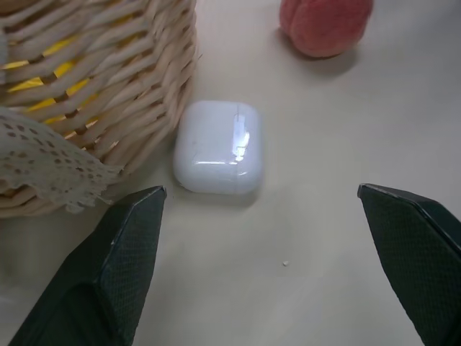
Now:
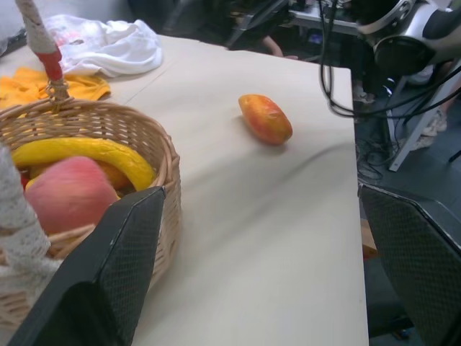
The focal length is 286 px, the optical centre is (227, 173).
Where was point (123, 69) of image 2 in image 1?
out of view
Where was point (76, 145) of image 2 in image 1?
out of view
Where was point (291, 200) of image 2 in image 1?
[371, 45]
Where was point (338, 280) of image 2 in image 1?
[452, 159]
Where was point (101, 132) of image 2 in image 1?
out of view
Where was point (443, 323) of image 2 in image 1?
on the gripper
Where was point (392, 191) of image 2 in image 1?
on the gripper
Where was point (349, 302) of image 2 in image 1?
out of view
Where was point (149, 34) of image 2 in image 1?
out of view
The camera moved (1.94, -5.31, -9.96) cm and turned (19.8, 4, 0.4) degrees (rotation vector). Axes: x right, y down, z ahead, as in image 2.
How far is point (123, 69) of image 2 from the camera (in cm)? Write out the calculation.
In image 1: out of view, so can't triangulate
Depth: about 60.0 cm
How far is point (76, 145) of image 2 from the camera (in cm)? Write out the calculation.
In image 1: out of view, so can't triangulate
Depth: about 28.5 cm
